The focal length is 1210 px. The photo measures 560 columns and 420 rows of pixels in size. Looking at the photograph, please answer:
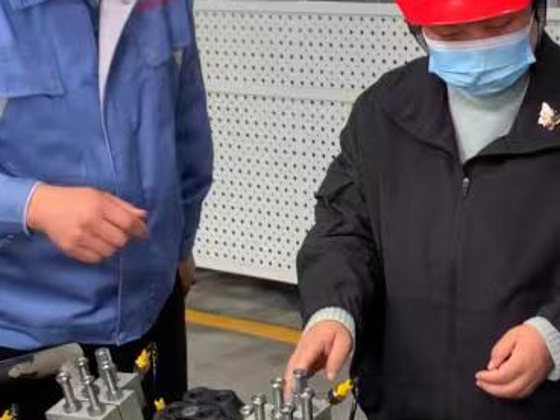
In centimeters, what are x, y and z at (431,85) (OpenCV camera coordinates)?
(22, -18, 178)

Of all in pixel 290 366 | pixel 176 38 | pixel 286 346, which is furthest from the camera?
pixel 286 346

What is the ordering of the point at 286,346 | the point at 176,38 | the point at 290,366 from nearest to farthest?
1. the point at 290,366
2. the point at 176,38
3. the point at 286,346

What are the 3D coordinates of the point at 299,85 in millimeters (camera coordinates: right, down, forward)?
(79, -500, 4839)

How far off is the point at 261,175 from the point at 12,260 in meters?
3.11

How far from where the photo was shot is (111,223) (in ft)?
5.52

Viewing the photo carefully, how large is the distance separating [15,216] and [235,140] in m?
3.35

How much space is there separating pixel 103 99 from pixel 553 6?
3.07m

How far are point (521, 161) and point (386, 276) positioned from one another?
266mm

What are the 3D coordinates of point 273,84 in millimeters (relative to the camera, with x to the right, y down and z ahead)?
(-25, -514, 4930)

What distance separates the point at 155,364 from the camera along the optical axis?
7.06ft

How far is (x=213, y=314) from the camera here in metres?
5.30

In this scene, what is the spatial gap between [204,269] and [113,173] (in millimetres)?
3869

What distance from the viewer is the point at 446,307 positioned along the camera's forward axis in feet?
5.58

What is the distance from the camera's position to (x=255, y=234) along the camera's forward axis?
5.18 metres

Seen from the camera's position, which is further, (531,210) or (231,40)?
(231,40)

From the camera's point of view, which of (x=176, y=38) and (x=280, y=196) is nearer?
(x=176, y=38)

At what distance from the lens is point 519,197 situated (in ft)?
5.44

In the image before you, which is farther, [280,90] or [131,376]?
[280,90]

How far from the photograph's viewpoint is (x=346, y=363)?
173 centimetres

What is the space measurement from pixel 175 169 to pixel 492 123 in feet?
1.98

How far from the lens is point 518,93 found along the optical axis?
1746 millimetres

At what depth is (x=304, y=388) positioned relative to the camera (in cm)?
151
